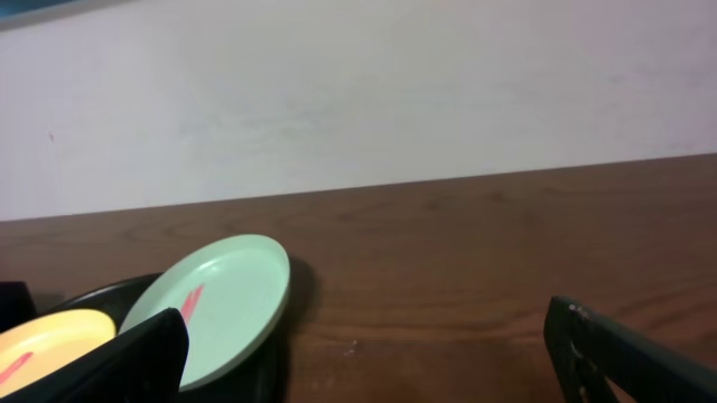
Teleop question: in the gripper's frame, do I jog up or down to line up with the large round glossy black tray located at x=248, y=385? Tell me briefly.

The gripper should go down.

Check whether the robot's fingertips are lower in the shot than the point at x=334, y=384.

No.

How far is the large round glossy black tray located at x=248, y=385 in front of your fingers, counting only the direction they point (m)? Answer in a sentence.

Along the tool axis, the large round glossy black tray located at x=248, y=385 sits beyond the tool tip by 0.138 metres.

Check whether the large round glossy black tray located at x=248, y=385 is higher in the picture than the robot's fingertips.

No.

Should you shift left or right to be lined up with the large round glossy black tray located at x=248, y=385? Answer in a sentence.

From the hand's current position, the large round glossy black tray located at x=248, y=385 is to the left.

